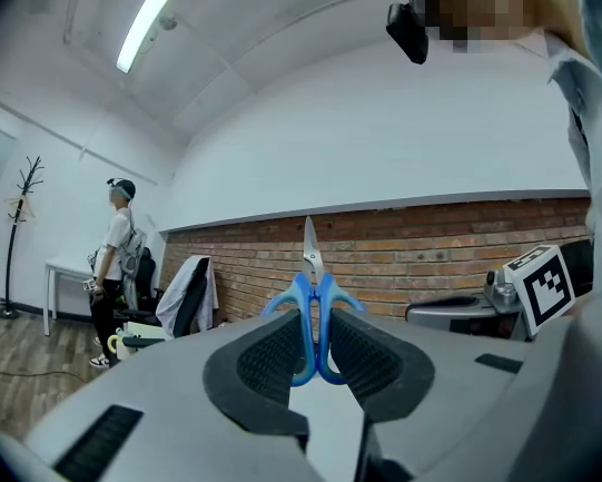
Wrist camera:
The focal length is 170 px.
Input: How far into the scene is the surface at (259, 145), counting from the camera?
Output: 125.8 centimeters.
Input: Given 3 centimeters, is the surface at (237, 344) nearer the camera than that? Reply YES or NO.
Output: NO.
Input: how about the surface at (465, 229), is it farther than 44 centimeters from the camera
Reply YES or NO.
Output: YES.
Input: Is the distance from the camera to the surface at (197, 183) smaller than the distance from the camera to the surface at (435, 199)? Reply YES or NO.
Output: NO.
